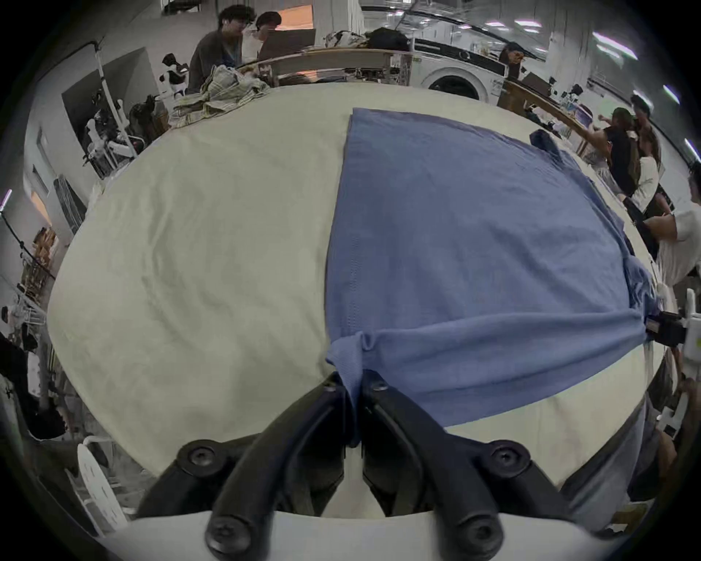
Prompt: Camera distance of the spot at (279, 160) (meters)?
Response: About 0.212 m from the camera.

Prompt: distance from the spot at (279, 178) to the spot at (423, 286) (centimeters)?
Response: They're about 17.8 cm apart.

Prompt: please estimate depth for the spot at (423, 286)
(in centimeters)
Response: 15.3 cm or so.

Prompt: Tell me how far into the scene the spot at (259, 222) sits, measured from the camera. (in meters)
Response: Roughly 0.171 m from the viewpoint.

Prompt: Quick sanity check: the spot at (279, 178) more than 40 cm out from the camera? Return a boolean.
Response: false

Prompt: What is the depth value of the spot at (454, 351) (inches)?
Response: Close to 5.4 in.

